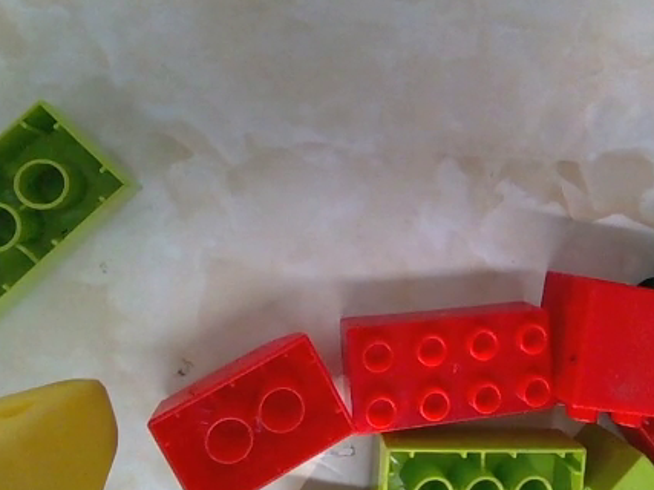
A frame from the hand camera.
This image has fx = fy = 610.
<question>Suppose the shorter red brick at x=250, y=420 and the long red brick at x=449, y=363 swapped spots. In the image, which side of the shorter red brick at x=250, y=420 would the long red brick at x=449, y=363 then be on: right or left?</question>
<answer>Left</answer>
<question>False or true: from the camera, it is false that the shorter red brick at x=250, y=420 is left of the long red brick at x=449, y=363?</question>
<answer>False</answer>
